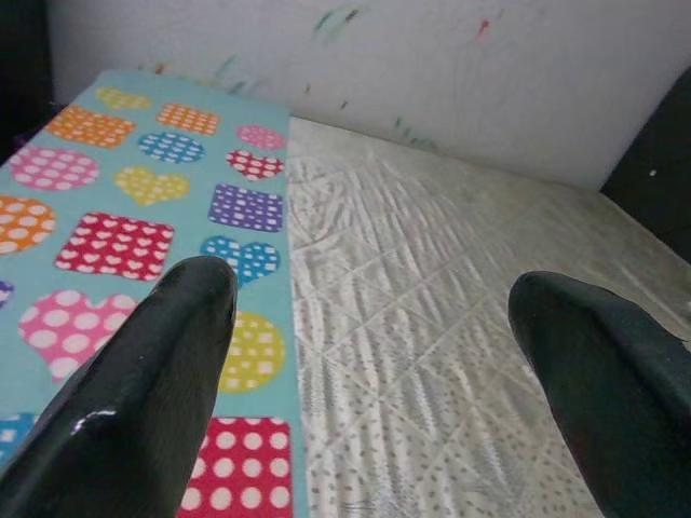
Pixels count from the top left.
From where the camera stands, is the spot at pixel 391,444 or the spot at pixel 206,174 closer?

spot at pixel 391,444

What's the camera's distance to the spot at pixel 163,22, in centimeters? Digits only.

111.4

From the camera's point of view, is the spot at pixel 144,87 more than 230 centimeters away?

No.

Is it the spot at pixel 255,246 or the spot at pixel 554,397 that's farther from the camera?

spot at pixel 255,246

Compute the depth of the spot at pixel 37,251 in camera coordinates. Give it in centimeters. Digits only.

57.0

How far is the spot at pixel 163,22 away from the spot at pixel 144,87, in centimeters? Digits only.

19.8

Calculate the distance from the spot at pixel 206,174 to the spot at pixel 37,251. Give it in centimeters. Digits only.

34.7

